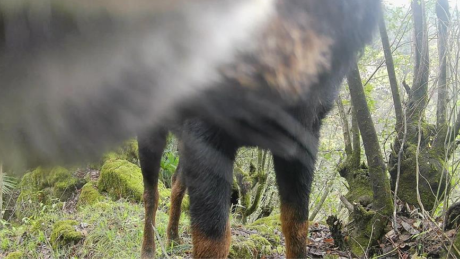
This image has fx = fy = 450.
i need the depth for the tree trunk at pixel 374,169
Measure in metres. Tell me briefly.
Approximately 2.44 m.
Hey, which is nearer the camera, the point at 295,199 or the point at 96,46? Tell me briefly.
Closer: the point at 96,46
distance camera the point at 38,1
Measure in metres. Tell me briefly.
Maybe 0.78 m.
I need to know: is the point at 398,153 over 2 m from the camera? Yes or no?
Yes.
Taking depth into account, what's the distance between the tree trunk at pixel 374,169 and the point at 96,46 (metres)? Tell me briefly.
Estimated: 2.03 m.
